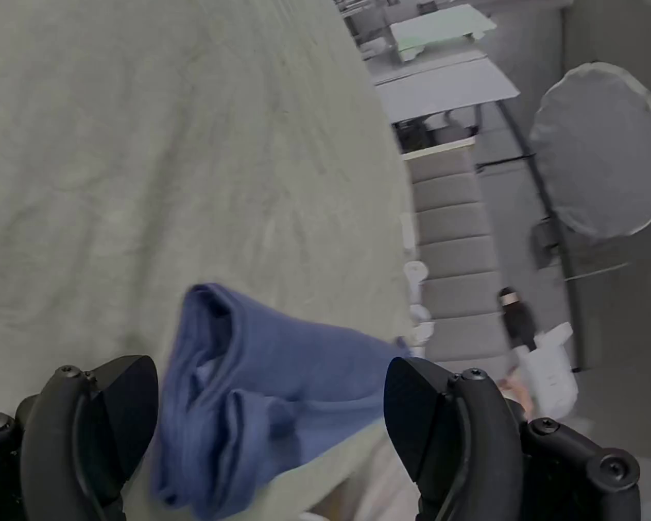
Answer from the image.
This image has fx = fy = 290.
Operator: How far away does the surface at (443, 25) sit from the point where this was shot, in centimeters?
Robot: 324.5
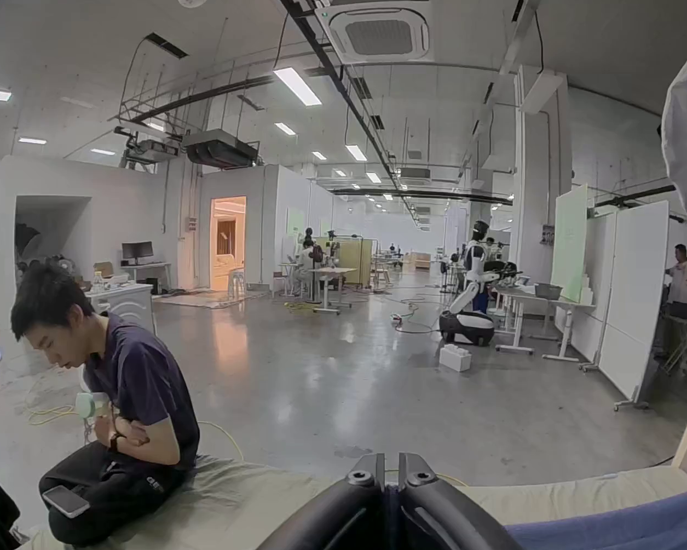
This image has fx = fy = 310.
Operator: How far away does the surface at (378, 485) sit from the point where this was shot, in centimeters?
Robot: 7.8
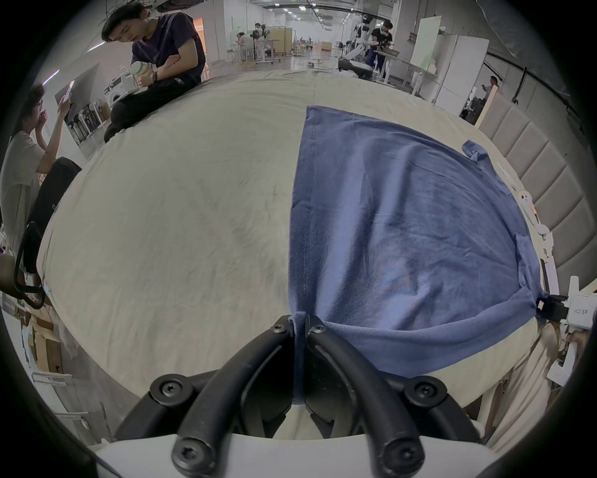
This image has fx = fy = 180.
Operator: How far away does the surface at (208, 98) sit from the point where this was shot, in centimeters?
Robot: 39.9
